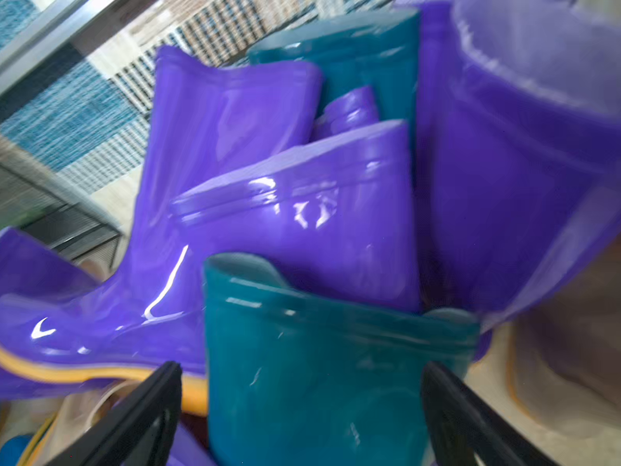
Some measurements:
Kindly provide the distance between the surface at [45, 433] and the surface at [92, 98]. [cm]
45.5 cm
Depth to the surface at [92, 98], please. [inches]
15.8 in
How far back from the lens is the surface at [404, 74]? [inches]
6.2 in
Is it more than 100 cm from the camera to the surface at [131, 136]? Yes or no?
no
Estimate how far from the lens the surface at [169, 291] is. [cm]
19.9 cm
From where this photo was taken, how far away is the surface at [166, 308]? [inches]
7.9 in
